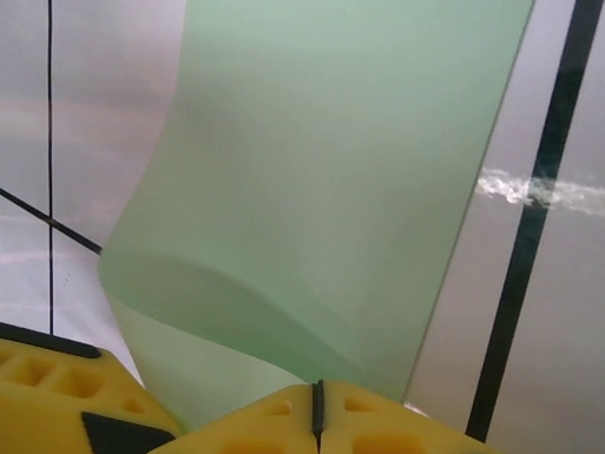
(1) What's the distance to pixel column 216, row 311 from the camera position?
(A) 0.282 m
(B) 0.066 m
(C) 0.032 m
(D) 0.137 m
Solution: D
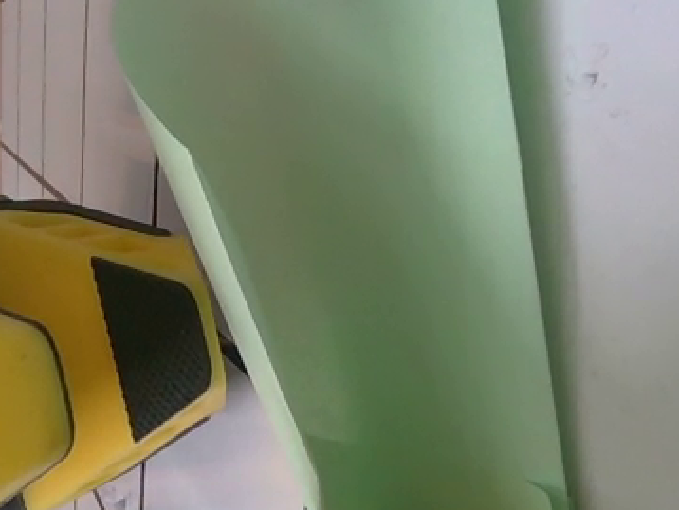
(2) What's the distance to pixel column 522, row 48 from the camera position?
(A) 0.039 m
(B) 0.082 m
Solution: B
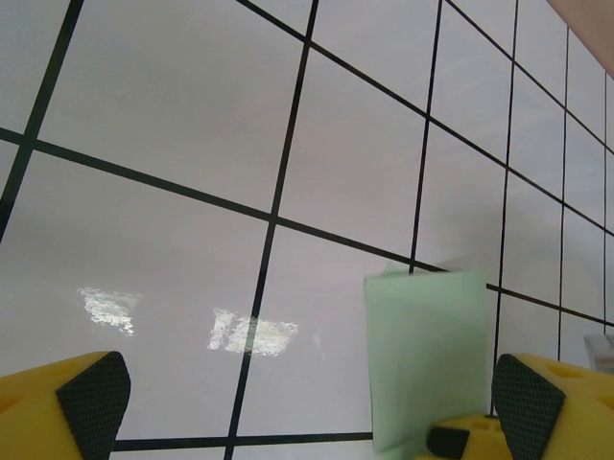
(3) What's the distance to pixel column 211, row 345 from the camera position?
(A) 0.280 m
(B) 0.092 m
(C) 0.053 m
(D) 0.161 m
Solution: D
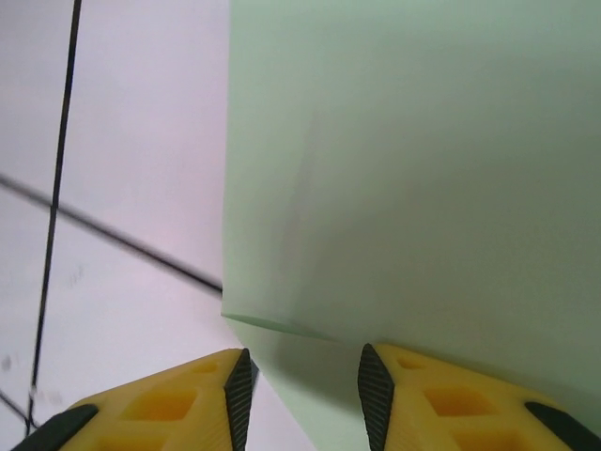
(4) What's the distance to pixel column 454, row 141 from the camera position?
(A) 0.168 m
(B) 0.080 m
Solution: B
